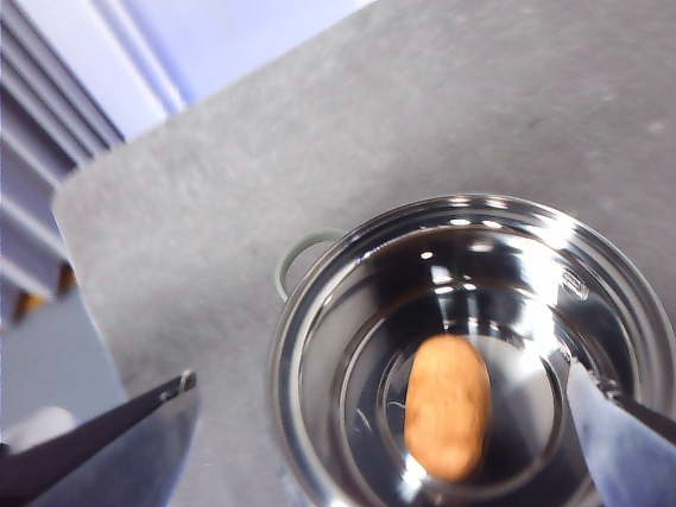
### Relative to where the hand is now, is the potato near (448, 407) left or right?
Hmm, right.

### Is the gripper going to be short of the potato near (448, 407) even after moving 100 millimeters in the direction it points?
Yes.

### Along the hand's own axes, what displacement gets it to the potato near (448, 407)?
Go 37 millimeters right, 120 millimeters down and 166 millimeters forward.

